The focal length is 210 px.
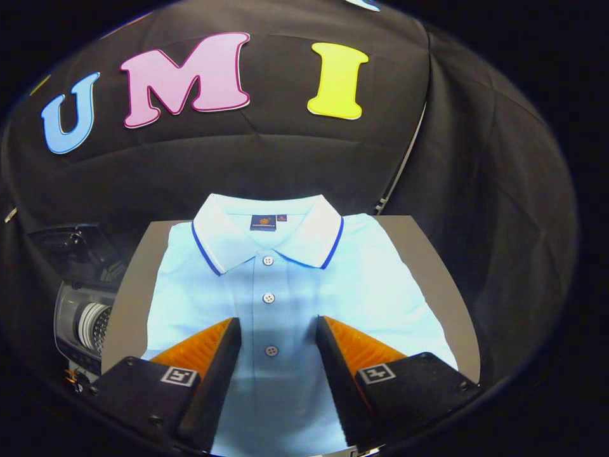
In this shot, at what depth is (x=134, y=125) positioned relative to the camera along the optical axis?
0.34 meters

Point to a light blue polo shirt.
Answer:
[275, 285]

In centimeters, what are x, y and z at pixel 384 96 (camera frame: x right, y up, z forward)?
(24.7, 43.6, 45.1)

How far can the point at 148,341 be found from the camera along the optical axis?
0.349 feet

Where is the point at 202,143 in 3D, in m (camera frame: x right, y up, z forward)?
(-0.256, 0.256, 0.448)

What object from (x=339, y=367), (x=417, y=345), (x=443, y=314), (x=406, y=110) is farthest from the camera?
(x=406, y=110)

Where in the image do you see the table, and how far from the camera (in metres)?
[420,247], 0.219 metres

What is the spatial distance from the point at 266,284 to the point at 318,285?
4.3cm

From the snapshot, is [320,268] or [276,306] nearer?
[276,306]

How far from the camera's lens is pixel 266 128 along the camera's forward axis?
46.7 cm

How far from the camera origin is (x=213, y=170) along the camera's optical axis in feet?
1.68

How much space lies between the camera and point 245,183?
56.6 cm

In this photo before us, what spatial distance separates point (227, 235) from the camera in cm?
19.7

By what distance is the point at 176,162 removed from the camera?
45.9 centimetres

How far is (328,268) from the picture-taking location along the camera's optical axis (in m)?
0.18

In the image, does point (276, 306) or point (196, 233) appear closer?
point (276, 306)

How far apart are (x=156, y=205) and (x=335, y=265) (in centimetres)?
60.1

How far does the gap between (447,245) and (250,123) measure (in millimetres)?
729

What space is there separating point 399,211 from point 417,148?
0.901 ft
